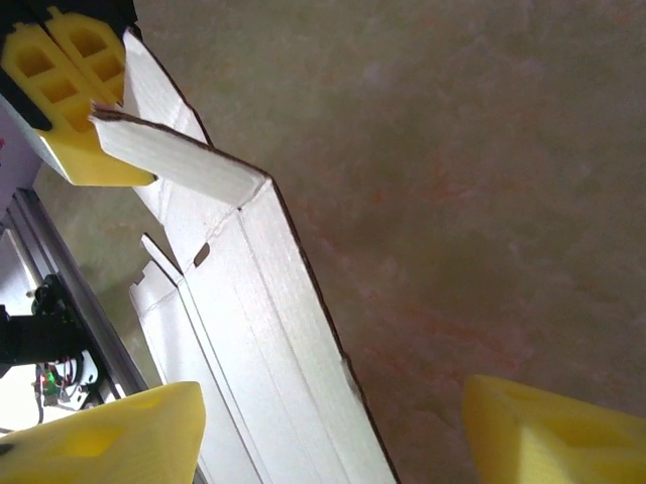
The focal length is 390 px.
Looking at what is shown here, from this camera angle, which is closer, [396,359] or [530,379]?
[530,379]

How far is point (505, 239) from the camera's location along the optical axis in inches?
10.25

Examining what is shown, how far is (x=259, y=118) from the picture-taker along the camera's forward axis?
39.0cm

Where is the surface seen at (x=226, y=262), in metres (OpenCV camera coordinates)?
(-0.033, 0.007, 0.130)

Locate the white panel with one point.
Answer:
(274, 334)

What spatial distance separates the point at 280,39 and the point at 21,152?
0.53 m

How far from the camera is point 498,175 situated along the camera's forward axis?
0.877 feet

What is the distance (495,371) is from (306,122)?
25.5cm

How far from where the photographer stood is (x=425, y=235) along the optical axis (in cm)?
28.9

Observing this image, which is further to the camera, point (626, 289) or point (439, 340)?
point (439, 340)

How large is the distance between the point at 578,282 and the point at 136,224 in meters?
0.46

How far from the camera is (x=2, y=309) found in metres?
0.46

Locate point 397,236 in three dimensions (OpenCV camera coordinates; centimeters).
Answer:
(5.4, -0.5, 30.1)

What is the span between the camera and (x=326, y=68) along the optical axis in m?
0.35

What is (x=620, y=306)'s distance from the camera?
0.735 ft

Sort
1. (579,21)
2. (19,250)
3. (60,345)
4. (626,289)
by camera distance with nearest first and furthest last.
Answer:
1. (626,289)
2. (579,21)
3. (60,345)
4. (19,250)

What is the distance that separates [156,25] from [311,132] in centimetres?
31.5

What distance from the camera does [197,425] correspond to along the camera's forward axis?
89mm
